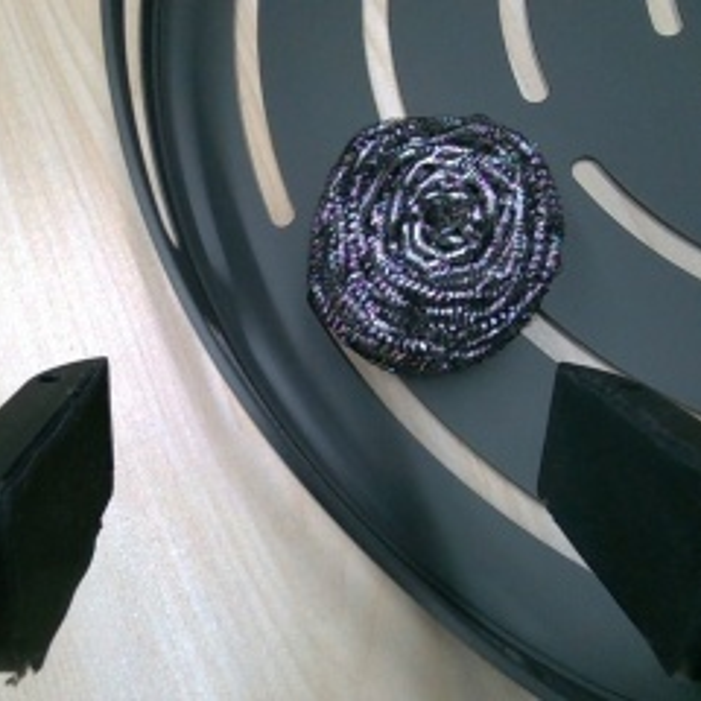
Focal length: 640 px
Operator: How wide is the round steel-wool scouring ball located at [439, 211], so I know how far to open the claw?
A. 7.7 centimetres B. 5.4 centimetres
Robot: B.
